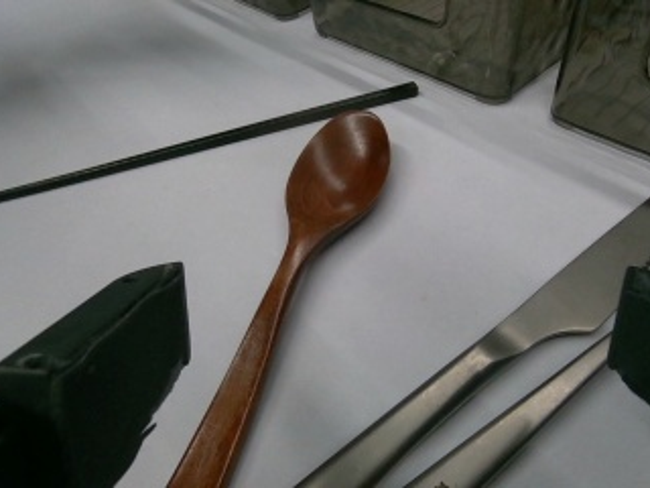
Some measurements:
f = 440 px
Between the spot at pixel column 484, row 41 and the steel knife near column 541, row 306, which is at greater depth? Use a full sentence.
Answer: Between the steel knife near column 541, row 306 and the spot at pixel column 484, row 41, the one that lies farther from the camera is the spot at pixel column 484, row 41.
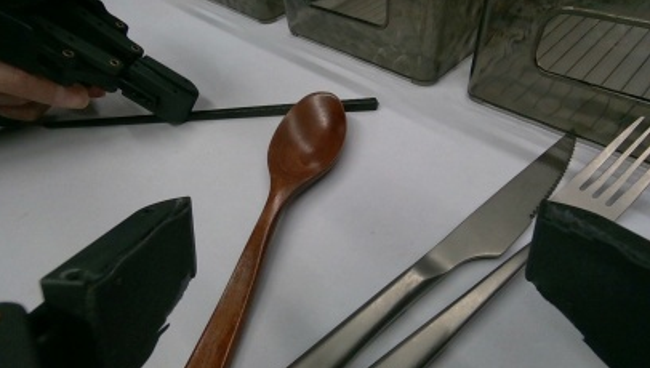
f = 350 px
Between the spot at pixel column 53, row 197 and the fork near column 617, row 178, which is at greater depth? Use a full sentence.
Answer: Between the fork near column 617, row 178 and the spot at pixel column 53, row 197, the one that lies farther from the camera is the spot at pixel column 53, row 197.
